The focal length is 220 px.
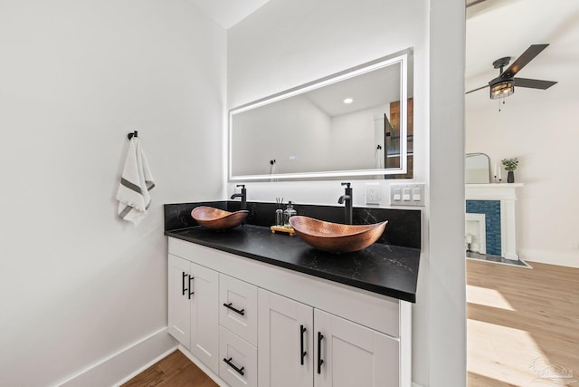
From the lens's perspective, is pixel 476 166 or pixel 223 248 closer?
pixel 223 248

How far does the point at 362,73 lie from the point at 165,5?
1.48m

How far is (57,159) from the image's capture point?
3.68 feet

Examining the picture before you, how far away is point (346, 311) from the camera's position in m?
0.77

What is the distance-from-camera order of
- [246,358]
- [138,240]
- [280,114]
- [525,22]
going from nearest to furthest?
[246,358] < [138,240] < [280,114] < [525,22]

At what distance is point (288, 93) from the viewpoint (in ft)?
5.41

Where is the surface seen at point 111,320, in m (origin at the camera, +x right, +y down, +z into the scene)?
(-1.07, 0.76, 1.32)

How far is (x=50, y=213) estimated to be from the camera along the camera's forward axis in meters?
1.10

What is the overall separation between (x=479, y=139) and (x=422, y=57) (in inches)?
160

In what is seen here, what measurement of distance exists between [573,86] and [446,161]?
4.28 meters

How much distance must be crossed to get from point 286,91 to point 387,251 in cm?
130

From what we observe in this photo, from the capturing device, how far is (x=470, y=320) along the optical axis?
2.03m

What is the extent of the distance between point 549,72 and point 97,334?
220 inches

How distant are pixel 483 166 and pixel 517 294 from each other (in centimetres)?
239

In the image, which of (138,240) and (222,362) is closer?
(222,362)

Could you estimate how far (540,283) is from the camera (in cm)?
279

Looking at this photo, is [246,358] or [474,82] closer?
[246,358]

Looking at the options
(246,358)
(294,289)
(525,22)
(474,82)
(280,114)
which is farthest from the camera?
(474,82)

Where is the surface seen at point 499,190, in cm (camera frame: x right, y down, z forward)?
(353, -5, 368)

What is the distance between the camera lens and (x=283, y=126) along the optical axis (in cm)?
170

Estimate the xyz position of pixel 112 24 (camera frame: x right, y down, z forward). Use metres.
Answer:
(-1.07, -1.02, 1.32)

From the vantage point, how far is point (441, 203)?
1.05 m

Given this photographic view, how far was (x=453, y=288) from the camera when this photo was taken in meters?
1.02
